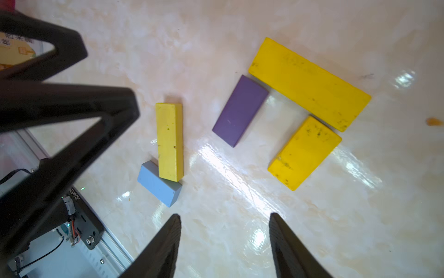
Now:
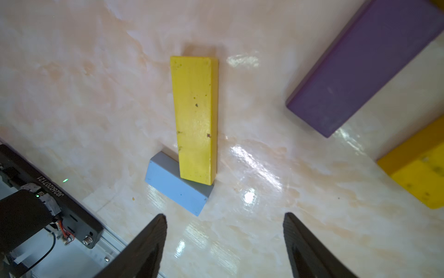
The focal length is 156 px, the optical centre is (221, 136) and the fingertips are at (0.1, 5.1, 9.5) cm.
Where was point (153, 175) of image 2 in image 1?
[142, 176]
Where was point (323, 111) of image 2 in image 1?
[227, 133]
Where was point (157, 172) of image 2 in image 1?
[145, 173]
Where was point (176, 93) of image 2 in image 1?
[158, 123]
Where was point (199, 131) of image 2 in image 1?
[170, 144]
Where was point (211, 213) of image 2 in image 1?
[181, 208]
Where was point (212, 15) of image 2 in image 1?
[178, 82]
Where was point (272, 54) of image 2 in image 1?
[207, 102]
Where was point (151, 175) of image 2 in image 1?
[141, 176]
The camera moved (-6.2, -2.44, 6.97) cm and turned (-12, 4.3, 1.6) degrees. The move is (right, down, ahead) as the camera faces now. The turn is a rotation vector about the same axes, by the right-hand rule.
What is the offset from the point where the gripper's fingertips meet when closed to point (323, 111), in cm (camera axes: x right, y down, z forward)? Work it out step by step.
Match in image 1: (227, 133)
Lens distortion: small
Corrected for the turn = (227, 133) rotated by (12, -4.3, -1.6) degrees = (215, 100)
Shift in x = 215 - 323 = -108 px
Pixels from centre = 215 - 221 = -6 px
Depth = (focal length * move right - pixels from centre * move ahead) / shift = (156 * (-6.2) - (-6) * 6.97) / (-108) = (-967.2 - (-41.82)) / (-108) = -925.38 / (-108) = 8.6 cm
Right of the camera ~ 5.6 cm
Down from the camera ~ -1.2 cm
From the fingertips = (right, down, depth) - fingertips = (5.6, -1.2, 8.6) - (0.1, 5.1, 9.5) = (5.5, -6.3, -0.9) cm
Would closing now pinch that exact spot? no
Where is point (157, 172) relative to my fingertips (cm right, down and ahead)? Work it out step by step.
Match in image 1: (145, 173)
Lens distortion: small
Corrected for the turn = (145, 173) rotated by (12, -4.3, -1.6) degrees = (133, 143)
Shift in y = 143 - 172 = -29 px
Pixels from centre = 143 - 136 = 7 px
Depth = (focal length * move down - pixels from centre * move ahead) / shift = (156 * (-2.44) - 7 * 6.97) / (-29) = (-380.64 - 48.79) / (-29) = -429.43 / (-29) = 14.8 cm
Right of the camera ~ -6.2 cm
Down from the camera ~ 3.2 cm
From the fingertips = (right, down, depth) - fingertips = (-6.2, 3.2, 14.8) - (0.1, 5.1, 9.5) = (-6.3, -1.9, 5.3) cm
Would closing now pinch that exact spot? no
